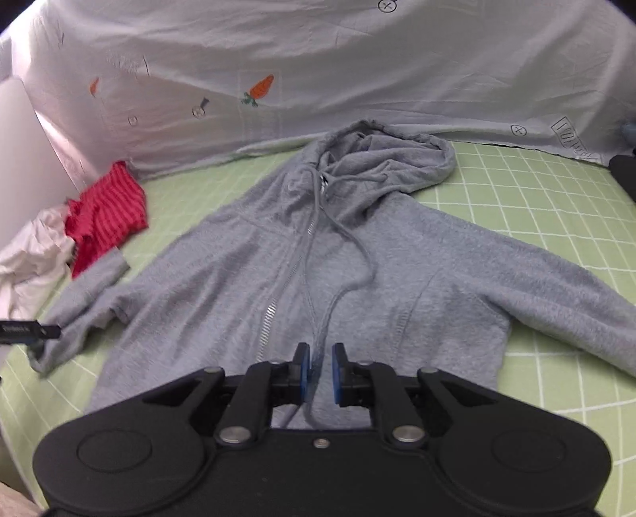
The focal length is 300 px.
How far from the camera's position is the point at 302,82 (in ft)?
1.400

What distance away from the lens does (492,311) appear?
0.192 m

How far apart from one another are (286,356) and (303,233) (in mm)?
137

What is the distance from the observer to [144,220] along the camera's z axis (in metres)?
0.432

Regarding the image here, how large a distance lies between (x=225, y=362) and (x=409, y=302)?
0.154m

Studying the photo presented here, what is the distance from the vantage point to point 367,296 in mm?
238

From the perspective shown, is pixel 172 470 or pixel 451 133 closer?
pixel 172 470

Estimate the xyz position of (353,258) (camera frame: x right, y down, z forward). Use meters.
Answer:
(0.027, -0.016, 0.276)

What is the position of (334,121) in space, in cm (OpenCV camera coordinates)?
(1.6, -27.1, 47.3)

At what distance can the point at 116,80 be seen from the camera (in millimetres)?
414

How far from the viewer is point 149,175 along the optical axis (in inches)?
23.77

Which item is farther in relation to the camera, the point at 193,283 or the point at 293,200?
the point at 293,200

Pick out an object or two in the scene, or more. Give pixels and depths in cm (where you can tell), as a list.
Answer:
- pale printed cloth (318, 59): 39.0 cm
- green checked sheet (556, 222): 26.1 cm
- dark garment (624, 171)

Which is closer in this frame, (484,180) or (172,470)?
(172,470)

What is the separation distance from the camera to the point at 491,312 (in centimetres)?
19.1

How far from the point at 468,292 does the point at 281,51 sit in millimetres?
459

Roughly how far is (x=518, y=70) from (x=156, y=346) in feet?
2.006

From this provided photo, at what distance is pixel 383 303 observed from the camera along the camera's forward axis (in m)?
0.224
